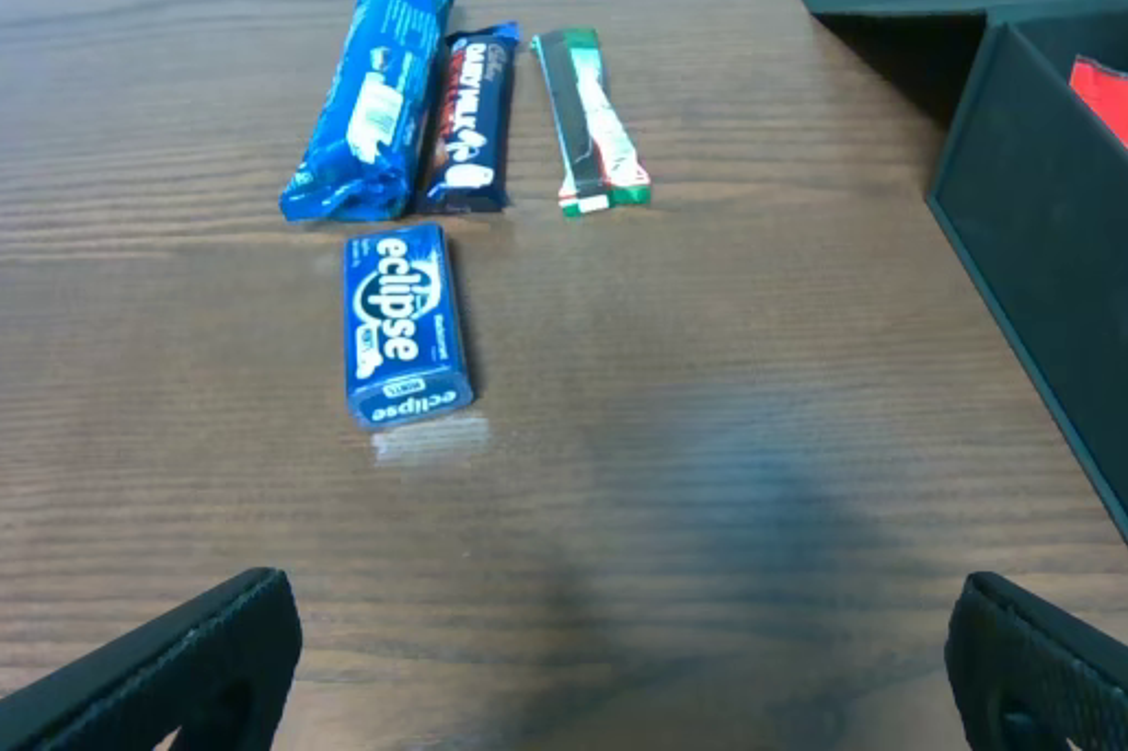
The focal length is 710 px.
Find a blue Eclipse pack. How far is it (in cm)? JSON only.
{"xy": [408, 377], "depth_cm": 23.4}
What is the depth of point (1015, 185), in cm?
24.1
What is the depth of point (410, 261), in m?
0.26
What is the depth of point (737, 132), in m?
0.34
